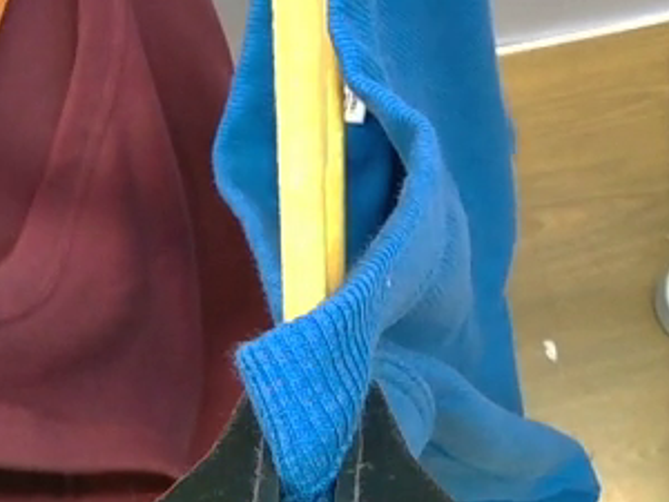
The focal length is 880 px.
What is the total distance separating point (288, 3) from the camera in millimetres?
110

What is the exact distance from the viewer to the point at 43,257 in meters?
0.28

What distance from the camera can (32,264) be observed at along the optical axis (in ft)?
0.89

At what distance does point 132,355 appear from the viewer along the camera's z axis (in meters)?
0.33

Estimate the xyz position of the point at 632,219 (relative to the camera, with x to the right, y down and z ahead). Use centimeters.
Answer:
(20.0, -2.1, 58.3)

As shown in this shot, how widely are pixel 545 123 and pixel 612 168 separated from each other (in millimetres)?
56

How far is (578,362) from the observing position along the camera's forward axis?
553 mm

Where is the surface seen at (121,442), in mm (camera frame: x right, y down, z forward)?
(-77, 70, 318)

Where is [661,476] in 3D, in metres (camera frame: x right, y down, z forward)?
(0.199, 0.137, 0.522)

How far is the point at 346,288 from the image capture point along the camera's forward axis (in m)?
0.11

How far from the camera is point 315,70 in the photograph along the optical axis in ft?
0.37

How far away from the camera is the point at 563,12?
2.048 feet

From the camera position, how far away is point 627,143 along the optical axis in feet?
1.98
